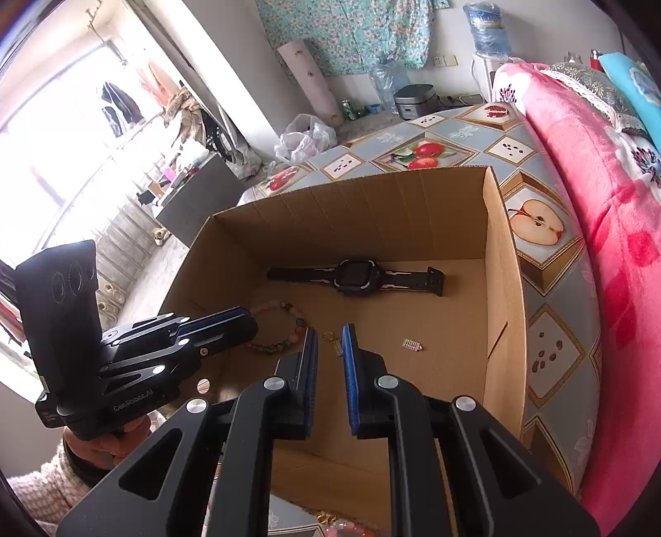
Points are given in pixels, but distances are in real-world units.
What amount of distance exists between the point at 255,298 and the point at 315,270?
3.67 inches

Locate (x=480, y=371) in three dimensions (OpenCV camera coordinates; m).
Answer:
(0.126, 0.081, 0.171)

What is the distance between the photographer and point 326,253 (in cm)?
28.9

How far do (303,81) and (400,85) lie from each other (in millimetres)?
702

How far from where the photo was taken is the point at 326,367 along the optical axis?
23.4 cm

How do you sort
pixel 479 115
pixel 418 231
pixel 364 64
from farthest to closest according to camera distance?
pixel 364 64, pixel 479 115, pixel 418 231

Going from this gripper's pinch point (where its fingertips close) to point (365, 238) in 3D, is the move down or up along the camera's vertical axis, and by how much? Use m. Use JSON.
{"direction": "up", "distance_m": 0.071}

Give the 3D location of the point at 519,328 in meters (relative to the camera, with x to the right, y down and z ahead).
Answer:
(0.087, 0.025, 0.089)

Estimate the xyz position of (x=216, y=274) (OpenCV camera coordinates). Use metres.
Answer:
(-0.135, 0.002, 0.288)

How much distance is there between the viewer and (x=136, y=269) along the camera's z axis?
77.28 inches

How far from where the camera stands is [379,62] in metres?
1.278

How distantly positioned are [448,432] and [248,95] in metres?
1.835

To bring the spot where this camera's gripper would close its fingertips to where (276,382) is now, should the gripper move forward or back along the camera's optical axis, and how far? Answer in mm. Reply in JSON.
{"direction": "back", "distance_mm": 51}

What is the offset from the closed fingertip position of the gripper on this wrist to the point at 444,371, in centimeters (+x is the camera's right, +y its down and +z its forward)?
(9.6, 4.6, 5.6)

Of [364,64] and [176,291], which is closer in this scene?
[176,291]

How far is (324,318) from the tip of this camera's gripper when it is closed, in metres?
0.140

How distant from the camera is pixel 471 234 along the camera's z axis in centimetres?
20.2

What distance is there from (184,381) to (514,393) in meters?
0.298

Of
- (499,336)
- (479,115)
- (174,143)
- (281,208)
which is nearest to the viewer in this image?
(499,336)

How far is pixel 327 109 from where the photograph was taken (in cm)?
163.9

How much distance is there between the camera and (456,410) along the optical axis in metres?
0.061

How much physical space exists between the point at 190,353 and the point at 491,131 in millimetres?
487

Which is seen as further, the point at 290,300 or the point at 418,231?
the point at 290,300

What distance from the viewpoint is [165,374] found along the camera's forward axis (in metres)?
0.104

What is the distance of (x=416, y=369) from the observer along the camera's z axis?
0.198 metres

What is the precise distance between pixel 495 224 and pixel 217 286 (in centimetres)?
29.1
